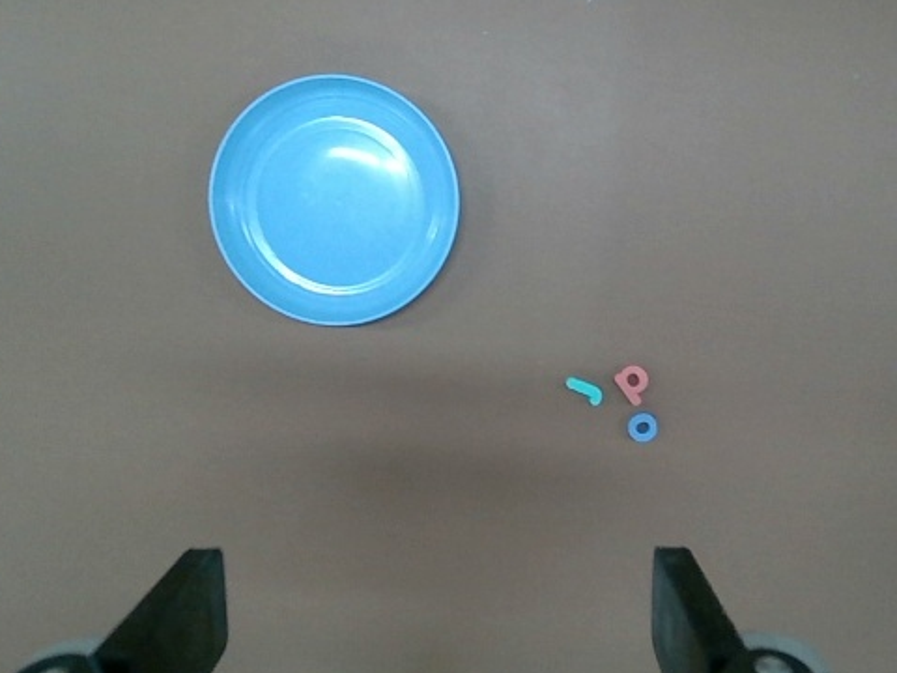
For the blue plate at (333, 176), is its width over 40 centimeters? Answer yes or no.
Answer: no
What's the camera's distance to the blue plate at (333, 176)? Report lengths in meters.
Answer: 0.597 meters
